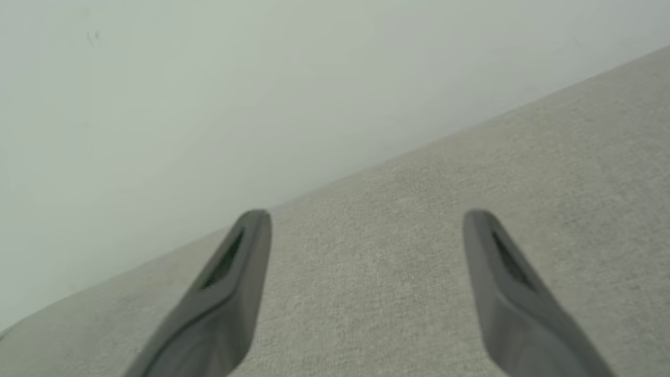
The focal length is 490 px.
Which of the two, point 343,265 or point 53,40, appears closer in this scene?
point 343,265

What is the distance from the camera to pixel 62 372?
17.50 inches

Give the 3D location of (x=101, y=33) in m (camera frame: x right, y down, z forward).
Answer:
(-0.304, -0.203, 0.640)

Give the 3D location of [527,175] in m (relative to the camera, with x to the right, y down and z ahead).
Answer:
(0.136, -0.009, 0.332)

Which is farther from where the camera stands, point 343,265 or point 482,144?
point 482,144

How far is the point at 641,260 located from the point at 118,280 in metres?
0.55

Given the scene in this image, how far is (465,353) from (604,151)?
17.4 centimetres

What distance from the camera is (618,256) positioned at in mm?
238

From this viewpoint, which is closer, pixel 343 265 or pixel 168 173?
pixel 343 265

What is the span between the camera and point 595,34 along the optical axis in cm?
55.7

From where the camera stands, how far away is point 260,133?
0.68 metres

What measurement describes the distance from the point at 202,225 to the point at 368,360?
56.0cm

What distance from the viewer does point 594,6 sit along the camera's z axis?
1.780 feet

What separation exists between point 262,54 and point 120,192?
0.33 metres

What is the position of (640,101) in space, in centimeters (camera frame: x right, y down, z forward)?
(22.7, -6.5, 34.3)

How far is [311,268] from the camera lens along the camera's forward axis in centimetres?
36.8

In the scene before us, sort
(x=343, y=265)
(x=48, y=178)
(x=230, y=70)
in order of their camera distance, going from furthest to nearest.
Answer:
(x=48, y=178) > (x=230, y=70) > (x=343, y=265)

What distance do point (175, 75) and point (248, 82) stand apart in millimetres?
100

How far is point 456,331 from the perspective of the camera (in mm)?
250

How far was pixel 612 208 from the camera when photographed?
0.874 feet

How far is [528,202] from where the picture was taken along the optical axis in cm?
30.6

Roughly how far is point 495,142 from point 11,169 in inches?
29.20

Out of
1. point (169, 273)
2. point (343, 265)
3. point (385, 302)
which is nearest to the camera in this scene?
point (385, 302)
